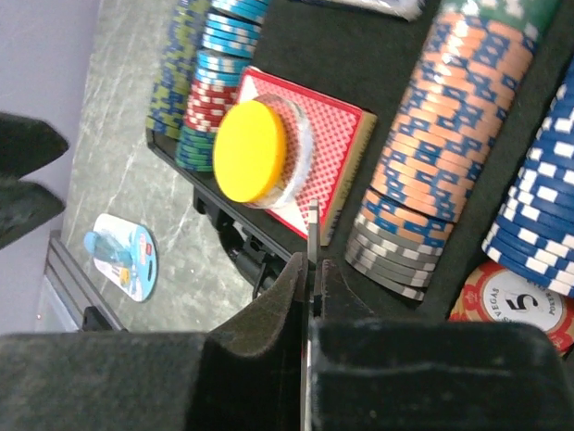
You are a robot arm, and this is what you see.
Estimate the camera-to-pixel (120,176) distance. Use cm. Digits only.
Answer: 49.3
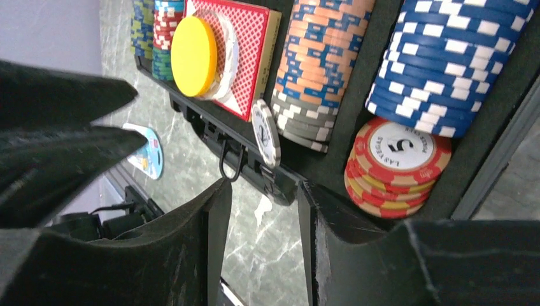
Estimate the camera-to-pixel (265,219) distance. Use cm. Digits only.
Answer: 26.3
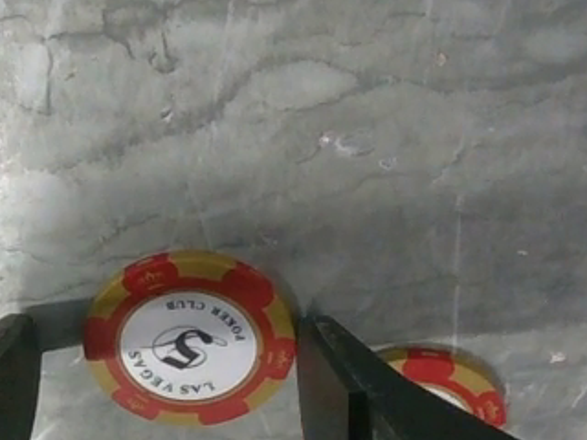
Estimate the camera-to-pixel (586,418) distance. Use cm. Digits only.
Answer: 17.0
